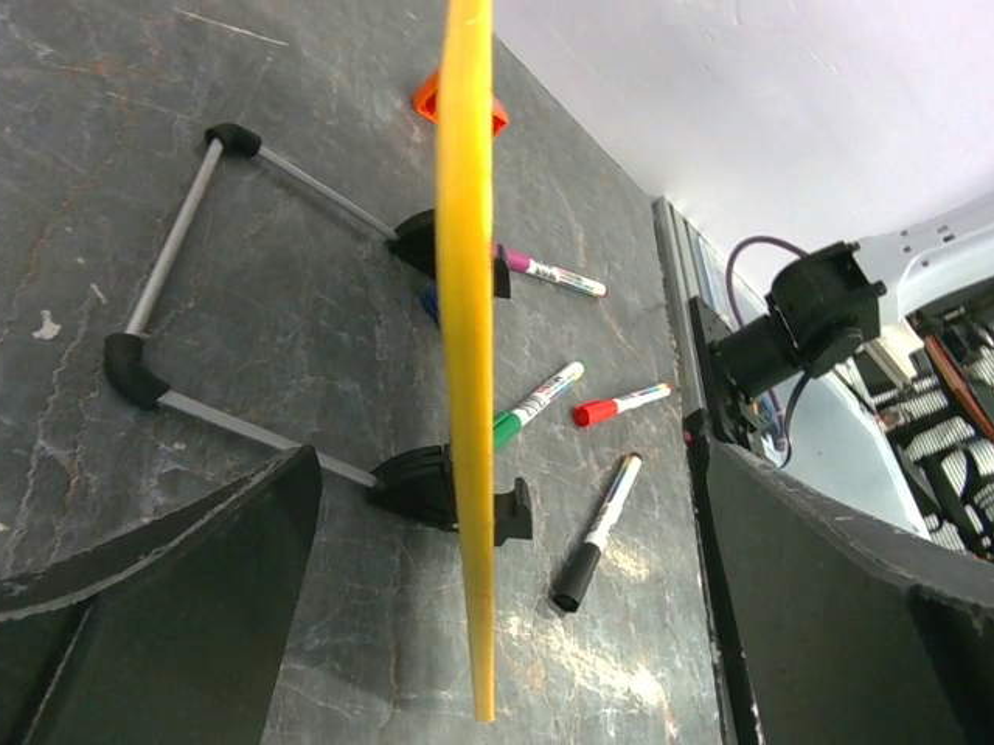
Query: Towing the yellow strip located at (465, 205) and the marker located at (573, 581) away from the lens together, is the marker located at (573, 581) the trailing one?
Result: No
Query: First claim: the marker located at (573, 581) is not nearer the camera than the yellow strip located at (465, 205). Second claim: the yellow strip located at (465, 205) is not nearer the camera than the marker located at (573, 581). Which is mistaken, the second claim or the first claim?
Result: The second claim
